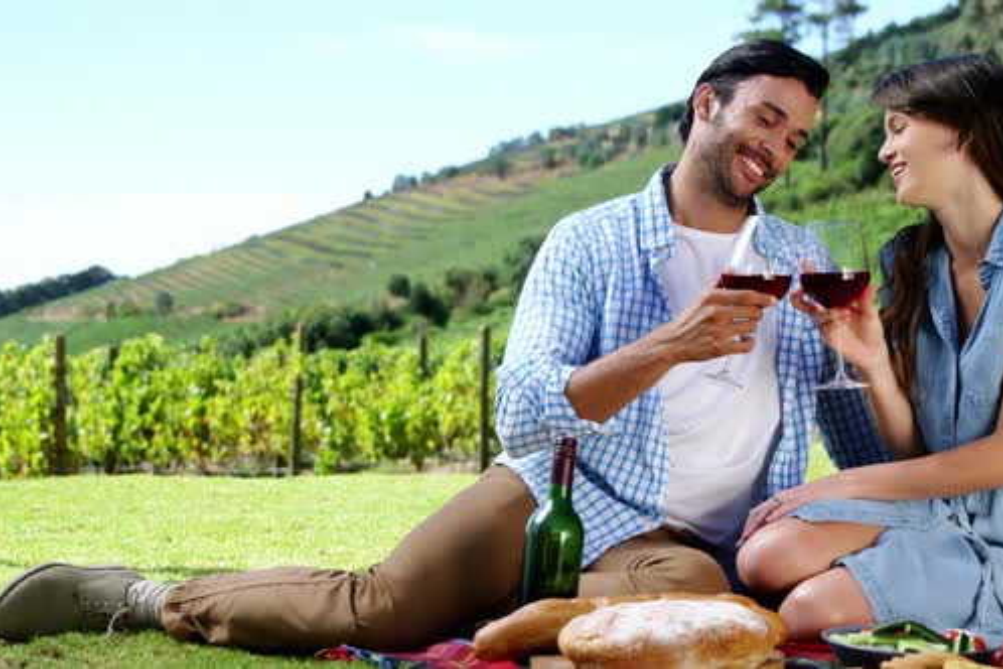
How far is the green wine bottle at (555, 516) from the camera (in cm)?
268.2
